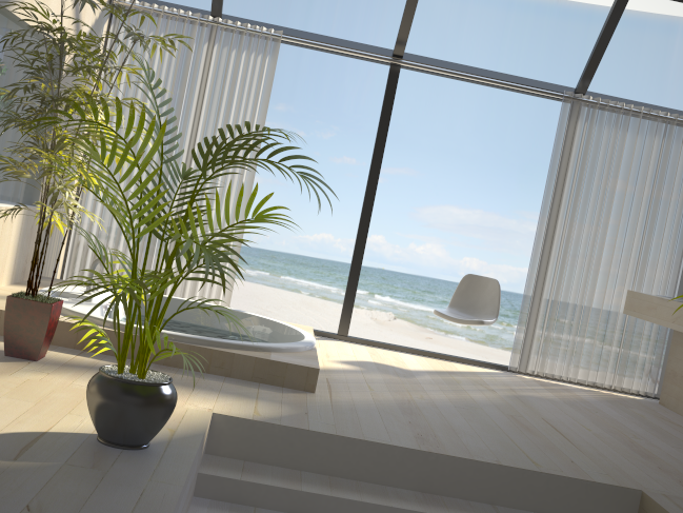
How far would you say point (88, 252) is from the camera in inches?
260

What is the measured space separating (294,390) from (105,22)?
3312 millimetres

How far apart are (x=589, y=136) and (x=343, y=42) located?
1917 mm

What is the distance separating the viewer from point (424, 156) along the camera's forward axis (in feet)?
55.9

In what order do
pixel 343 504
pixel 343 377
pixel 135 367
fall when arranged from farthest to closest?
pixel 343 377 > pixel 343 504 > pixel 135 367

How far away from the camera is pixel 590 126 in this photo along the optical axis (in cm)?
676

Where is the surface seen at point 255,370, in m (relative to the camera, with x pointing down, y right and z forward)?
(0.56, -0.43, 4.63)

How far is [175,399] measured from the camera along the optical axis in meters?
3.12

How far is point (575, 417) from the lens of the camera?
546 centimetres

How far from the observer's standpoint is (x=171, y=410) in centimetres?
310

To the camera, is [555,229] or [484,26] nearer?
[555,229]

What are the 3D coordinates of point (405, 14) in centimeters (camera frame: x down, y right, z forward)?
(-169, 45, 649)

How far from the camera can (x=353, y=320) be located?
17.2 m

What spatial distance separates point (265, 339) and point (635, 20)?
12.9m

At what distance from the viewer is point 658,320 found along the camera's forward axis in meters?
6.11

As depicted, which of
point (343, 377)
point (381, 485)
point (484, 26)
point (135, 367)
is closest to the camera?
point (135, 367)

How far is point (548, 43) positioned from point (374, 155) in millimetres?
11057

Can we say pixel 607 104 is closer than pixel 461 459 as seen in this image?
No

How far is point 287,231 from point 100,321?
1238cm

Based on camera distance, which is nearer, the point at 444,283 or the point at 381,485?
the point at 381,485

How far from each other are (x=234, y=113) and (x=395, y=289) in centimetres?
1077

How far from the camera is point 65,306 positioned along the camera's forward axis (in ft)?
15.9

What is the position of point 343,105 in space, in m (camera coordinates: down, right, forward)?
(-2.75, 0.04, 16.98)
